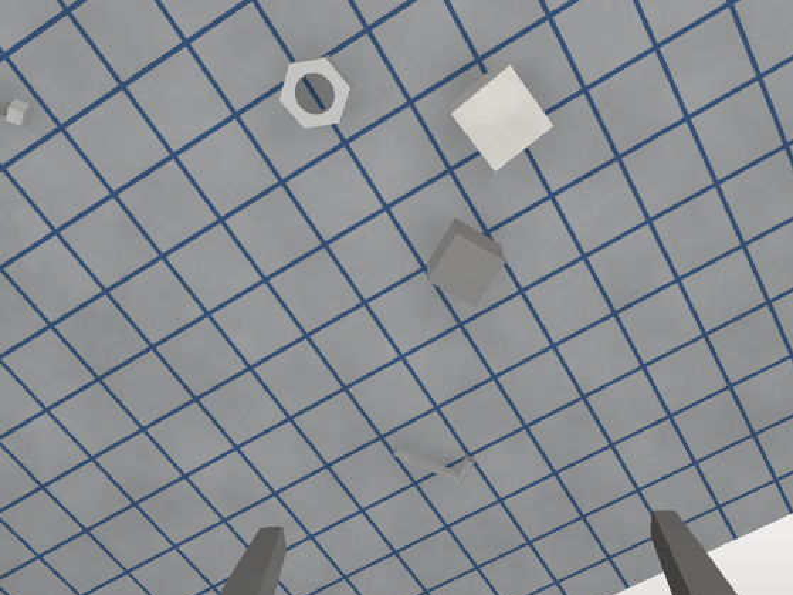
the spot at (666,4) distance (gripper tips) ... 13.4 inches.
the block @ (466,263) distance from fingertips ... 11.0 inches.
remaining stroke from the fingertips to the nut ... 11.4 inches.
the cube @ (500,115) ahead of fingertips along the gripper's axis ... 10.7 inches.
